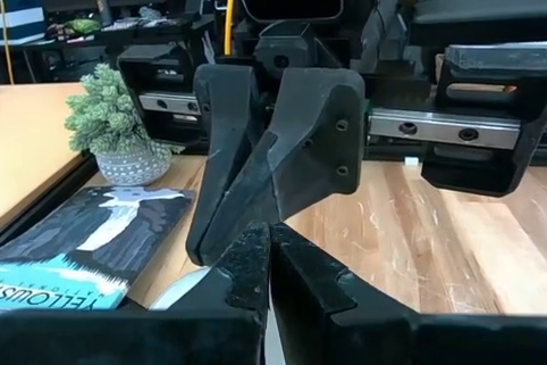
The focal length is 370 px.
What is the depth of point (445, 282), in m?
0.29
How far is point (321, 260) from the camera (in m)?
0.08
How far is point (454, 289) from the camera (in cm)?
28.7
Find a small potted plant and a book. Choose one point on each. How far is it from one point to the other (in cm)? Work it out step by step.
Small potted plant: at (104, 125), depth: about 40.0 cm
Book: at (69, 266), depth: about 30.8 cm
Offset across the image: about 13.1 cm
Depth offset = 40.0 - 30.8 = 9.2 cm
Straight-line distance = sqrt(offset across the image^2 + depth offset^2) = sqrt(13.1^2 + 9.2^2) = 16.0 cm
